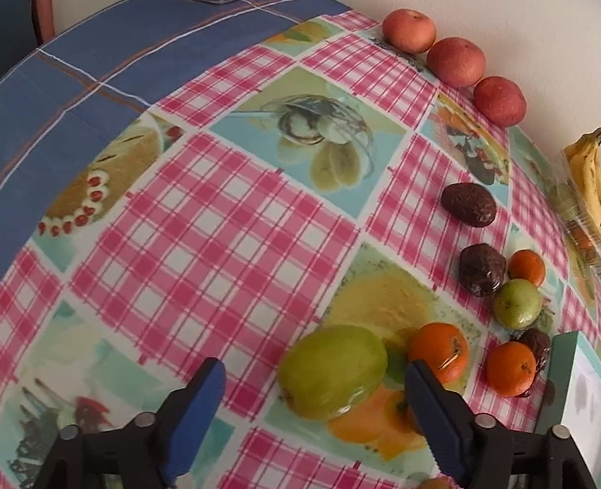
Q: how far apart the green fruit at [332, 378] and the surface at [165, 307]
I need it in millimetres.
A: About 82 mm apart.
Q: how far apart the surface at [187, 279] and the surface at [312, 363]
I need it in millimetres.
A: About 71 mm apart.
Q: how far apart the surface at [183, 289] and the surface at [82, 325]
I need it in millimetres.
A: About 57 mm apart.
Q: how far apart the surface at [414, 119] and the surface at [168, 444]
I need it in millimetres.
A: About 270 mm apart.
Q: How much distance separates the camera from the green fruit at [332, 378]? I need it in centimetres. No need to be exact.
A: The green fruit at [332, 378] sits about 10 cm away.
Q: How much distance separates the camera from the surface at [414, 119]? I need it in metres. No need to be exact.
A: It's roughly 0.22 m from the lens.
